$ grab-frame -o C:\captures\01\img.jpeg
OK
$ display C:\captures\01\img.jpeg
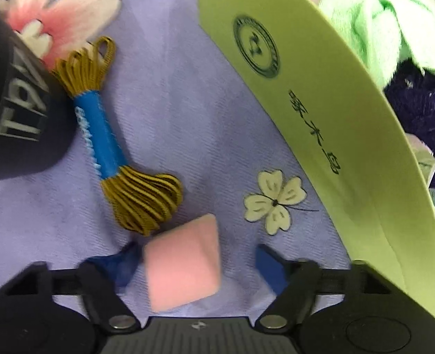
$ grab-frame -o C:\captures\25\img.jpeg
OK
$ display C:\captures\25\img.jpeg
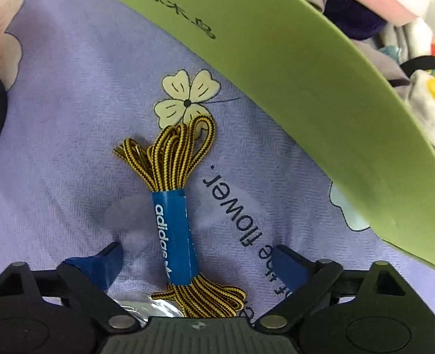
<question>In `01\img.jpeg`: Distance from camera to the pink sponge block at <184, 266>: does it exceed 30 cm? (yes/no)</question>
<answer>no</answer>
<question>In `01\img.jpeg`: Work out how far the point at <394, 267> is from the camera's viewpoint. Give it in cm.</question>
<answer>9.2</answer>
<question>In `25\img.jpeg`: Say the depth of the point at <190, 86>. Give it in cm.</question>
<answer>13.0</answer>
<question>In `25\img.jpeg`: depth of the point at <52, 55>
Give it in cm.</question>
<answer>12.3</answer>
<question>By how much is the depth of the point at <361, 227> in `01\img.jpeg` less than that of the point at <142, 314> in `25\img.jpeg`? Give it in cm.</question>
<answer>3.0</answer>
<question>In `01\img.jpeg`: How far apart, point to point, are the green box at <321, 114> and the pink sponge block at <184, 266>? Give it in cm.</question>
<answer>9.2</answer>
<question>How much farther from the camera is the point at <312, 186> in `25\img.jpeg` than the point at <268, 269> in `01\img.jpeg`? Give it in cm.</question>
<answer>3.1</answer>
